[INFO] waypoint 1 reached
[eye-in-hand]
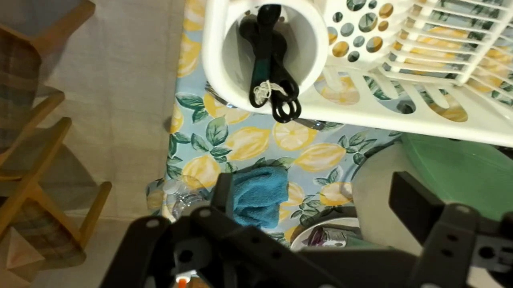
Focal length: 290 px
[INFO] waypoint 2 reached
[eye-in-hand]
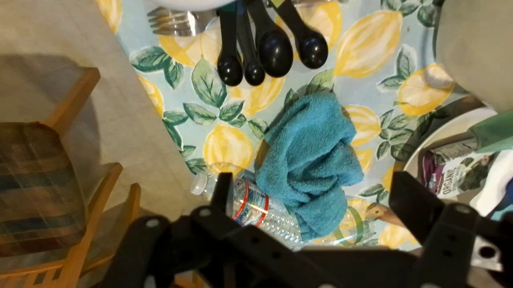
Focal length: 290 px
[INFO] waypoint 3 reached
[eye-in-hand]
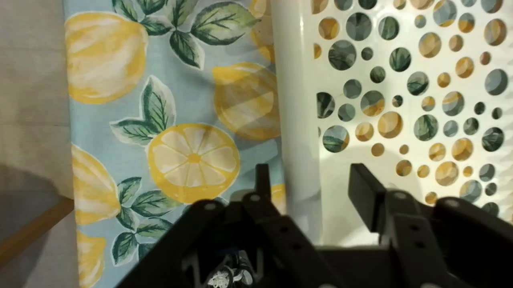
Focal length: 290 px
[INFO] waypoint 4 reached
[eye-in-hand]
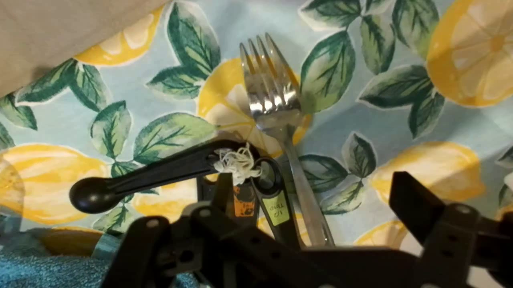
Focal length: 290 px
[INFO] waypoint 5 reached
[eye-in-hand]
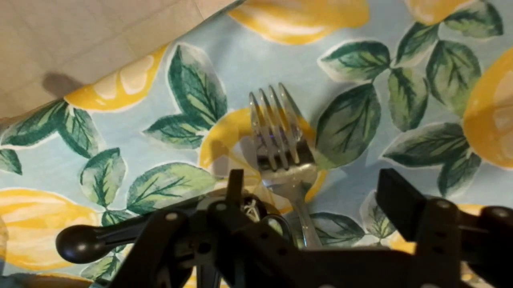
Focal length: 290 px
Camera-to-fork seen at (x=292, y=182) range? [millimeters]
Approximately 164 mm.
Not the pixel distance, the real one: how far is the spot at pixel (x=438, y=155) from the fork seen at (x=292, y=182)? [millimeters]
87 mm or so.
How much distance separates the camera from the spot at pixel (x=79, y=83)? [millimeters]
895 mm.
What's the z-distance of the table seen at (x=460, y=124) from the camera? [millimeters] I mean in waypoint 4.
The depth is 205 mm.
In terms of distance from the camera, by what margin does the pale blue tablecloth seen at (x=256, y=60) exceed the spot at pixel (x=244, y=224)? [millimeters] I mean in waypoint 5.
The gap is 48 mm.
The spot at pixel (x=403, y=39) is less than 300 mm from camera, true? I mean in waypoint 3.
Yes.
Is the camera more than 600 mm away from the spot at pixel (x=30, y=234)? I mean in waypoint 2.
Yes.
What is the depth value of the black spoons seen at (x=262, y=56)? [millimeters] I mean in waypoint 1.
It's roughly 324 mm from the lens.
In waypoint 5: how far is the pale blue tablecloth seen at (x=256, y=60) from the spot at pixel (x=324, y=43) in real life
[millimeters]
Around 34 mm, point to point.
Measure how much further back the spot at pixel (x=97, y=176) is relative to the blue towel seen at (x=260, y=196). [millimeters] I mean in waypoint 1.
Close to 1004 mm.
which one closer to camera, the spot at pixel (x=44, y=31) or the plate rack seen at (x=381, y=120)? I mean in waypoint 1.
The plate rack seen at (x=381, y=120) is closer.
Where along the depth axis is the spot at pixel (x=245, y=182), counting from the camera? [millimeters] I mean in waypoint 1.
I'd estimate 512 mm.
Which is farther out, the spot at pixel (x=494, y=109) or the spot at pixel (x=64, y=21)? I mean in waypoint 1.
Looks like the spot at pixel (x=64, y=21).
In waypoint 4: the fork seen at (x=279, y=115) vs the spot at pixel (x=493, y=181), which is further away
Probably the spot at pixel (x=493, y=181).
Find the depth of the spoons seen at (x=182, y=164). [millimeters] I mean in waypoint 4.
203 mm, roughly.
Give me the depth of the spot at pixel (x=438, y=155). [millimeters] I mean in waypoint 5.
I'd estimate 171 mm.
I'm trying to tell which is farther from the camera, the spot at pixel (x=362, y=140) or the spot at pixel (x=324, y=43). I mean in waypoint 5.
The spot at pixel (x=362, y=140) is the farther one.
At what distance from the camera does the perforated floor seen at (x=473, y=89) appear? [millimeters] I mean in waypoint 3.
270 mm from the camera.
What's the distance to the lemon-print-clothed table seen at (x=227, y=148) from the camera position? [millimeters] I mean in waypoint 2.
About 400 mm from the camera.
